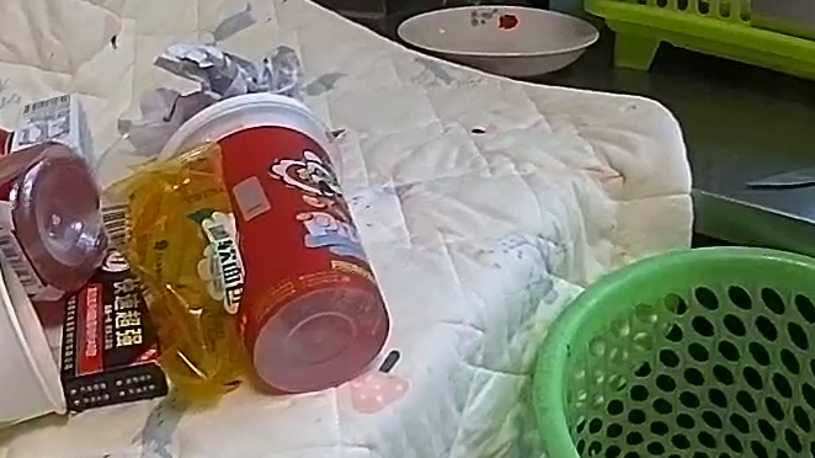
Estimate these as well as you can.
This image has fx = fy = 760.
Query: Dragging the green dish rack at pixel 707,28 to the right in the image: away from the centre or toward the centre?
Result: away from the centre
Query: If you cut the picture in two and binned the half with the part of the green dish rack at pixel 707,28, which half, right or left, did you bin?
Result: right
